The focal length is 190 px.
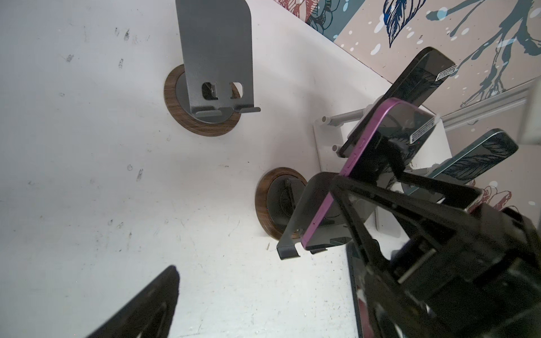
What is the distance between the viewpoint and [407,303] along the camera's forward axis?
0.069 metres

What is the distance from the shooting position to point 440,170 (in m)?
0.277

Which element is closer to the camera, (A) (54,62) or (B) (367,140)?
(B) (367,140)

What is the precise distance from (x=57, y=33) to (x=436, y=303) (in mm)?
357

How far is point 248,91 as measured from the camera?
204 millimetres

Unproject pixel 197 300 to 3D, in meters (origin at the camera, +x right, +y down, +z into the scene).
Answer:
(-0.069, 0.122, 0.183)

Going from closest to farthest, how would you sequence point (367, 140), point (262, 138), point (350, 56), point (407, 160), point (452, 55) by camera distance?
point (367, 140), point (407, 160), point (262, 138), point (350, 56), point (452, 55)

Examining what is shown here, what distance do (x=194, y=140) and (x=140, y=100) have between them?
0.219ft

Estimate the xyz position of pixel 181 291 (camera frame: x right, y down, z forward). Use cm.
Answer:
(-8.3, 11.1, 17.9)

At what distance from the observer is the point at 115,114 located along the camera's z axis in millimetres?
190

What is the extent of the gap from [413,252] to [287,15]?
431 millimetres

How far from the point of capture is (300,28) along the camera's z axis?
1.284 feet

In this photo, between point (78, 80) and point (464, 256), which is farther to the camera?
point (78, 80)

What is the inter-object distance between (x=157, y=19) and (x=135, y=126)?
0.142 m

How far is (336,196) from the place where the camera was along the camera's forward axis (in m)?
0.152

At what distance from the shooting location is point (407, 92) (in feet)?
0.727

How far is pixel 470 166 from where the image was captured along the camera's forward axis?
27.4cm

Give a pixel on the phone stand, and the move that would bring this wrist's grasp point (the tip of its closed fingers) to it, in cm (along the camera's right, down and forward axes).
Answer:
[295, 211], offset (2.6, -0.8, 9.4)
